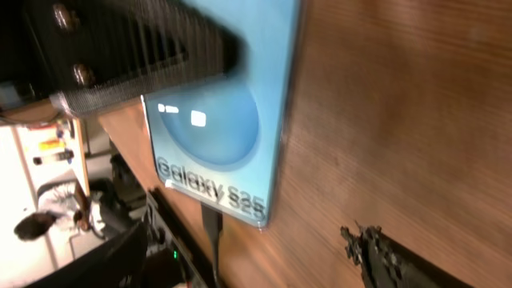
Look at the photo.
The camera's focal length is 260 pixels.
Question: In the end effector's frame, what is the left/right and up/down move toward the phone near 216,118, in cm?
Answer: left by 1.5cm / up by 3.7cm

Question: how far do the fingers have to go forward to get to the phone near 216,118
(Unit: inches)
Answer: 1.0in

